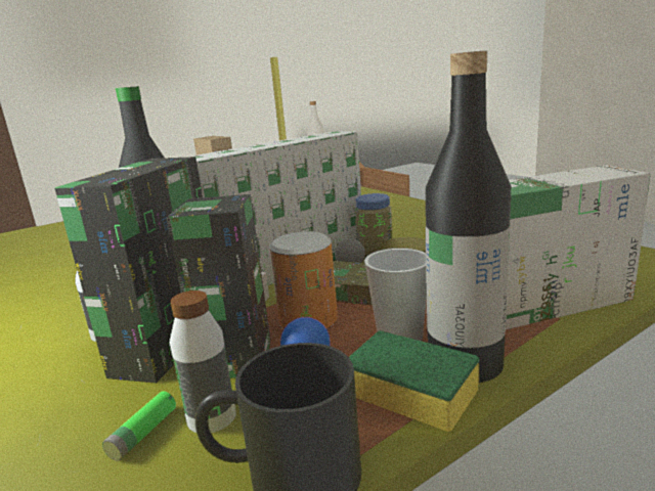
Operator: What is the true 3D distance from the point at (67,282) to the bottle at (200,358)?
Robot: The point at (67,282) and the bottle at (200,358) sit about 0.530 m from each other.
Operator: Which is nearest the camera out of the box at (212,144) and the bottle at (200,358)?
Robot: Of the box at (212,144) and the bottle at (200,358), the shallower in depth is the bottle.
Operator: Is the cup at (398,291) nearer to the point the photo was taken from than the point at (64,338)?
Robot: yes
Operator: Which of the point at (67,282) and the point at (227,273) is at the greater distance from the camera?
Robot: Between the point at (67,282) and the point at (227,273), the one lying at greater depth is the point at (67,282).
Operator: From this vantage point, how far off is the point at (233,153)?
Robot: The distance from the camera to the point at (233,153) comes out to 0.659 m.
